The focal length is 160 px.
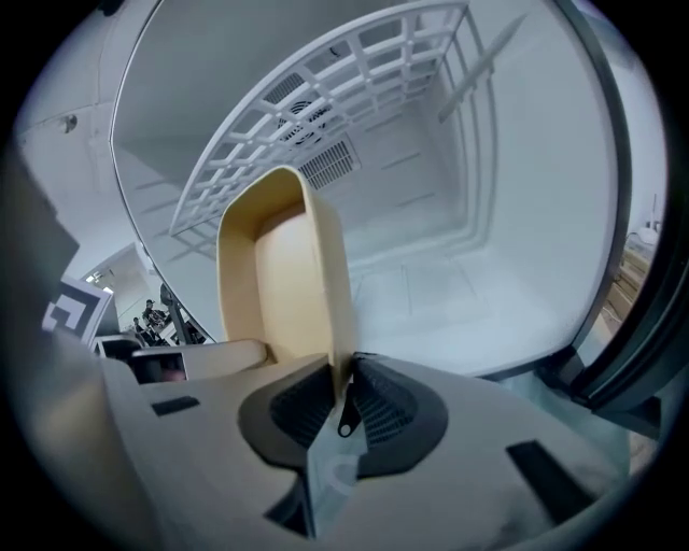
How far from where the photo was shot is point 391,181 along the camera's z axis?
213mm

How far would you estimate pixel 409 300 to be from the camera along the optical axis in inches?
6.88

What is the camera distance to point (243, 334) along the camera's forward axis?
0.14m

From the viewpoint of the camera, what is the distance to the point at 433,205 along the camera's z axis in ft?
0.69

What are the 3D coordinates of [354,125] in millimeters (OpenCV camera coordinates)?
(14, -203, 177)

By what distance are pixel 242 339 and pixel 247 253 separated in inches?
3.38

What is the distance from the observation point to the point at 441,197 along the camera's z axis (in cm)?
20.2

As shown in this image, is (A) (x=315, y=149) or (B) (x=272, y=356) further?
(A) (x=315, y=149)

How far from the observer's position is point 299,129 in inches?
4.96

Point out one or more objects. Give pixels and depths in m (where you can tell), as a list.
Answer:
- shelf (301, 141)
- tub (283, 283): 0.142 m

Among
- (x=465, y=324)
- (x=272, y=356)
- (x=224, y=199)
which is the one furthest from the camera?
(x=224, y=199)

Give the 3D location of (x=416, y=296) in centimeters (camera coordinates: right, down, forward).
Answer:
(8.1, 2.6, 17.4)

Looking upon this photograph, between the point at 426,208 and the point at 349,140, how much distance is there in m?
0.15

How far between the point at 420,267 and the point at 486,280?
8.3 cm

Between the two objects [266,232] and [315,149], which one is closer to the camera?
[266,232]

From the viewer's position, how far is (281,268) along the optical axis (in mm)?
143

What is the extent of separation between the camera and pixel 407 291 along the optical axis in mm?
186

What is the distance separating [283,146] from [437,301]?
232 mm
